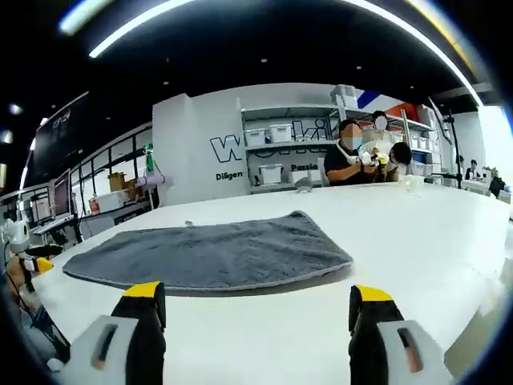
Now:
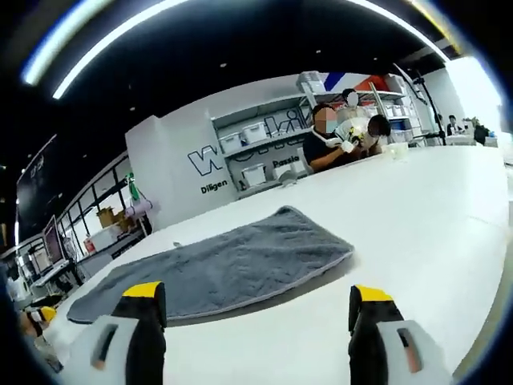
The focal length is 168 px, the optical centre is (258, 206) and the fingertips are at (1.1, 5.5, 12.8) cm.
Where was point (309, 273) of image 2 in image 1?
[311, 272]
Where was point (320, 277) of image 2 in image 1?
[321, 277]
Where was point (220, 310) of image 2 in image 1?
[229, 288]
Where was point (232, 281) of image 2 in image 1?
[242, 266]
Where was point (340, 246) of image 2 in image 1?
[341, 256]
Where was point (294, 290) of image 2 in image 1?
[298, 283]
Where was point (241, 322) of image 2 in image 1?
[247, 302]
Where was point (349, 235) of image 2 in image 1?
[352, 248]
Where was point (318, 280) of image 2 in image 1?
[319, 279]
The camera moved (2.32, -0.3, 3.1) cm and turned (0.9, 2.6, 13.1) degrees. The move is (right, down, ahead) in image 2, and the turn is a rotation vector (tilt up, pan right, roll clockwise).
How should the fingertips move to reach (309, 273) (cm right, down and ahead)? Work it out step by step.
Match in image 1: (311, 272)
Lens distortion: small
With the camera's turn undone = (311, 272) rotated by (-0.9, -2.6, -13.1) degrees = (317, 261)
Shift in y = 261 - 273 = -12 px
Pixels from centre = 261 - 206 = 55 px
Depth = (focal length * move down - pixels from centre * move ahead) / shift = (168 * (-0.3) - 55 * 3.1) / (-12) = (-50.4 - 170.5) / (-12) = -220.9 / (-12) = 18.4 cm
Right of the camera ≈ 6.0 cm
Down from the camera ≈ 8.0 cm
From the fingertips = (right, down, depth) - fingertips = (6.0, 8.0, 18.4) - (1.1, 5.5, 12.8) = (4.9, 2.5, 5.6) cm
Would closing now pinch that exact spot? no
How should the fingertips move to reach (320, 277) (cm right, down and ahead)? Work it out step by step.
Match in image 1: (321, 277)
Lens distortion: large, but it mostly cancels out here
With the camera's turn undone = (321, 277) rotated by (-0.9, -2.6, -13.1) degrees = (327, 264)
Shift in y = 264 - 277 = -13 px
Pixels from centre = 264 - 206 = 58 px
Depth = (focal length * move down - pixels from centre * move ahead) / shift = (168 * (-0.3) - 58 * 3.1) / (-13) = (-50.4 - 179.8) / (-13) = -230.2 / (-13) = 17.7 cm
Right of the camera ≈ 7.3 cm
Down from the camera ≈ 8.3 cm
From the fingertips = (right, down, depth) - fingertips = (7.3, 8.3, 17.7) - (1.1, 5.5, 12.8) = (6.2, 2.8, 4.9) cm
Would closing now pinch that exact spot? no
